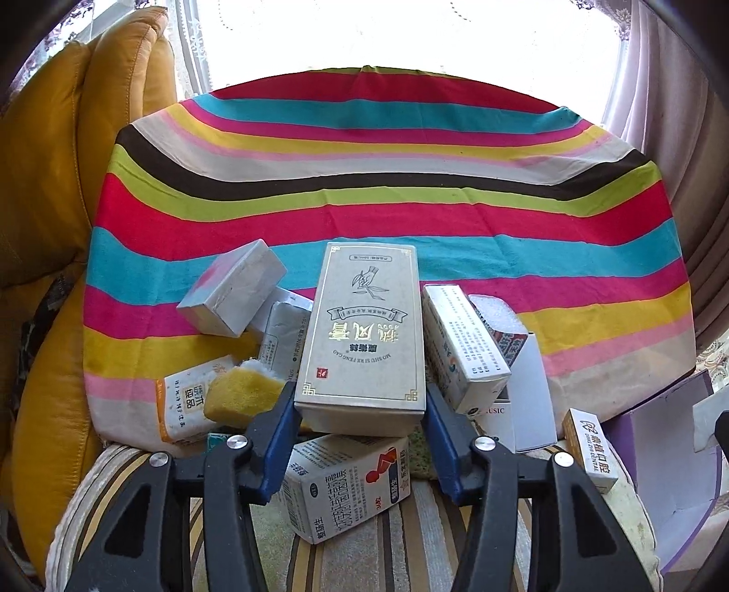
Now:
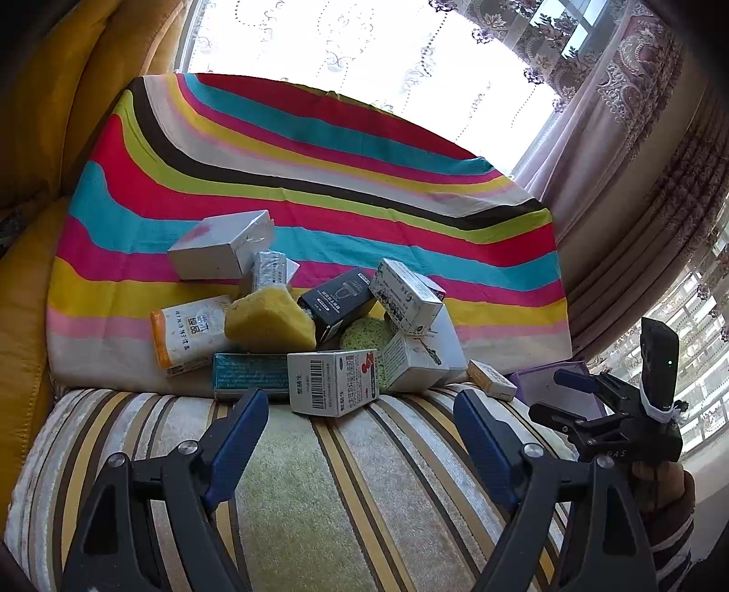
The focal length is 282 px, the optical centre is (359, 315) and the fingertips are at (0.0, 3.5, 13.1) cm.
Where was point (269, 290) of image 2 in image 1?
[236, 374]
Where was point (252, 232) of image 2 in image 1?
[238, 278]
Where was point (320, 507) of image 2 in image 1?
out of view
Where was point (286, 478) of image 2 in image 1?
out of view
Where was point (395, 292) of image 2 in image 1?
[437, 347]
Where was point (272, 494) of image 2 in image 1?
out of view
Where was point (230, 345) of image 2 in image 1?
[220, 425]
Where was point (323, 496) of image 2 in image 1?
out of view
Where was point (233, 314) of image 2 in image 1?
[207, 401]
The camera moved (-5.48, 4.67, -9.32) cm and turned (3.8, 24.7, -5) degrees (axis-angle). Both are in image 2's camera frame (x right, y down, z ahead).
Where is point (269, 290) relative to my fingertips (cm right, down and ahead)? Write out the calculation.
In image 1: (236, 374)
Lens distortion: small
Corrected for the turn = (236, 374) rotated by (-3.8, -24.7, 5) degrees = (29, 399)
Disparity in x = 29 - 269 = -240 px
Pixels from centre = 29 - 359 = -330 px
Depth = (focal length · move right - pixels from centre · move ahead) / disparity = (282 · (-5.48) - (-330) · (-9.32)) / (-240) = (-1545.36 - 3075.6) / (-240) = -4620.96 / (-240) = 19.3 cm
Right of the camera ≈ -6.4 cm
Down from the camera ≈ -1.8 cm
From the fingertips = (right, down, depth) - fingertips = (-6.4, -1.8, 19.3) - (0.0, 3.5, 13.1) = (-6.4, -5.3, 6.2) cm
Between the fingers? no
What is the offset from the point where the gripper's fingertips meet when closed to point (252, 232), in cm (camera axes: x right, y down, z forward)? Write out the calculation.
In image 1: (238, 278)
Lens distortion: small
Corrected for the turn = (238, 278) rotated by (-3.8, -24.7, 5) degrees = (54, 267)
Disparity in x = 54 - 252 = -198 px
Pixels from centre = 54 - 359 = -305 px
Depth = (focal length · move right - pixels from centre · move ahead) / disparity = (282 · (-5.48) - (-305) · (-9.32)) / (-198) = (-1545.36 - 2842.6) / (-198) = -4387.96 / (-198) = 22.2 cm
Right of the camera ≈ -9.2 cm
Down from the camera ≈ -7.1 cm
From the fingertips = (right, down, depth) - fingertips = (-9.2, -7.1, 22.2) - (0.0, 3.5, 13.1) = (-9.2, -10.6, 9.1) cm
Between the fingers? no
